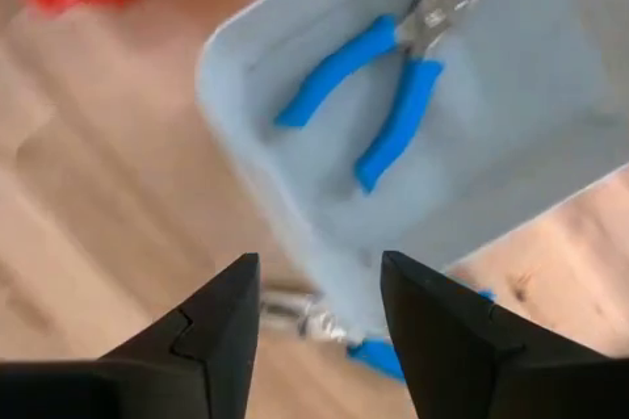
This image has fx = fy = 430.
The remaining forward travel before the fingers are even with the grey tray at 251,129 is 13.3 cm.
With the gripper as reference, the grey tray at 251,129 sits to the left.
